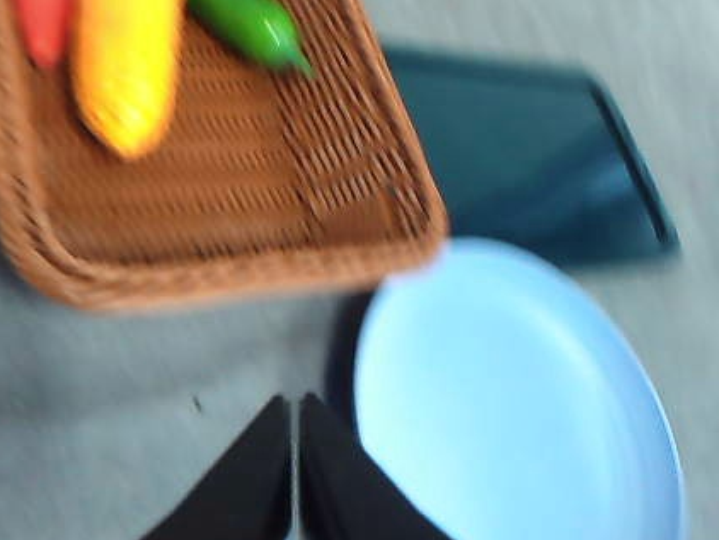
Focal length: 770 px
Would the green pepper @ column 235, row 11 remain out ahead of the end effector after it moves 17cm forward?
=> yep
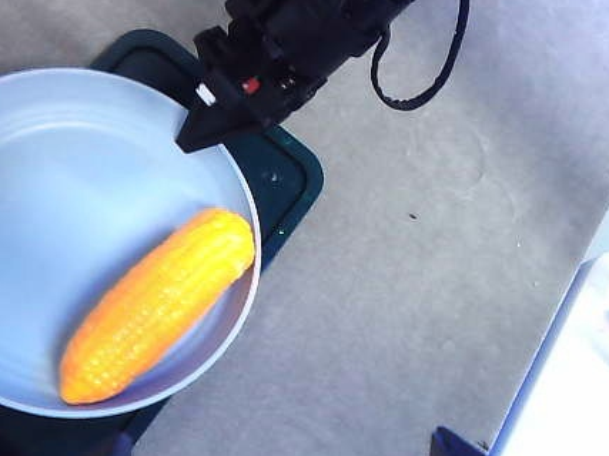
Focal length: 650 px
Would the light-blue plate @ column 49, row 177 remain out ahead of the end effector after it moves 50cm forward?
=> nope
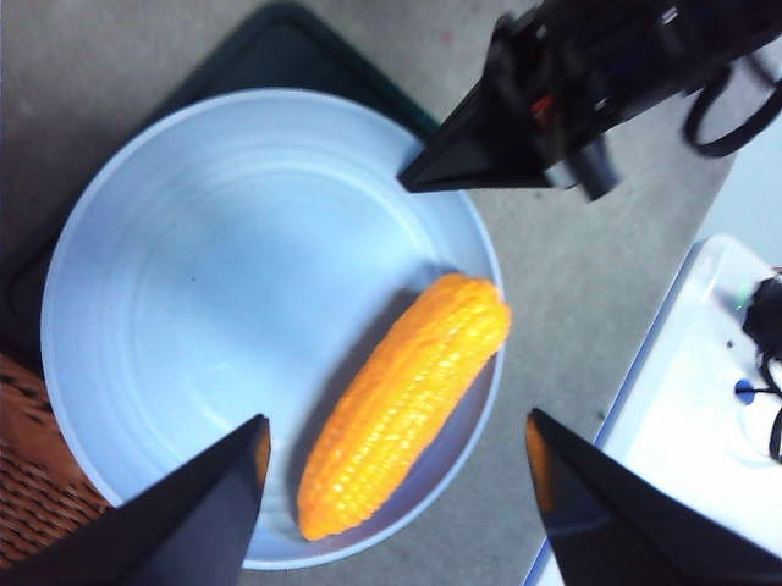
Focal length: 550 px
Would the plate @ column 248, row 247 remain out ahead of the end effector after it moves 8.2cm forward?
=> yep
